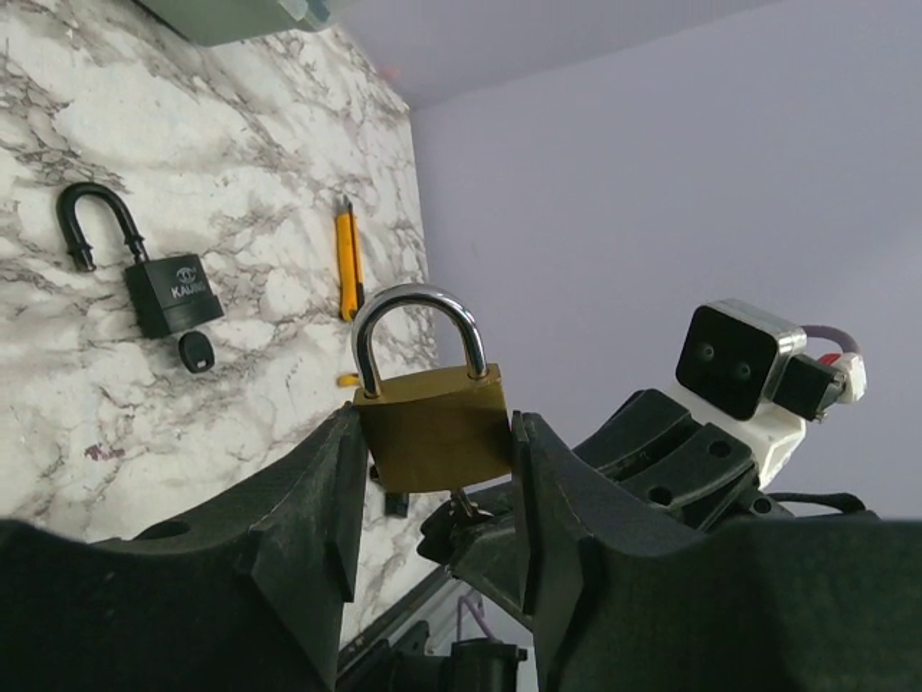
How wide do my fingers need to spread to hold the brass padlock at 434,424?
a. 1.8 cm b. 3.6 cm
b.
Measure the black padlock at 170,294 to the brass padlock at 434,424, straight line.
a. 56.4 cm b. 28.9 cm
b.
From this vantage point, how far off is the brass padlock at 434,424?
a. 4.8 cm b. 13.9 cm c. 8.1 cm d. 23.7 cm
b.
